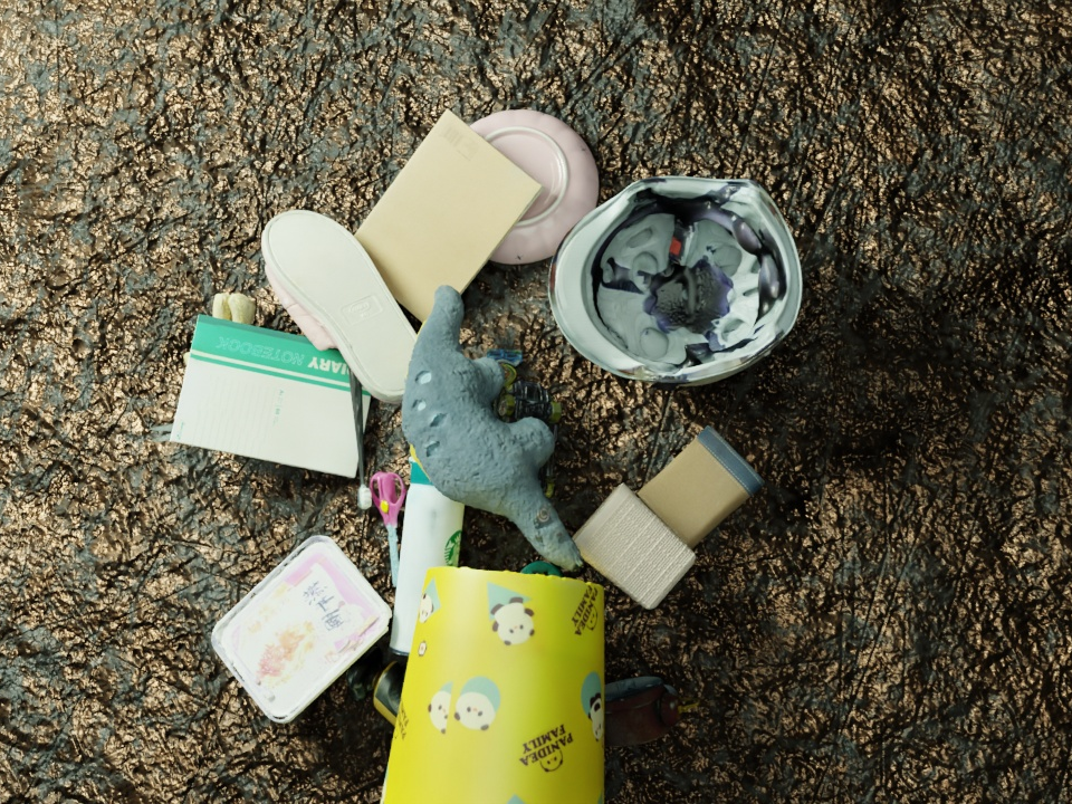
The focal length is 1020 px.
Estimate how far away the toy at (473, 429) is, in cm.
108.2
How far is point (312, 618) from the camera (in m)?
1.099
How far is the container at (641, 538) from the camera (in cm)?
110.8
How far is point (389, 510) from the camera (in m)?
1.147
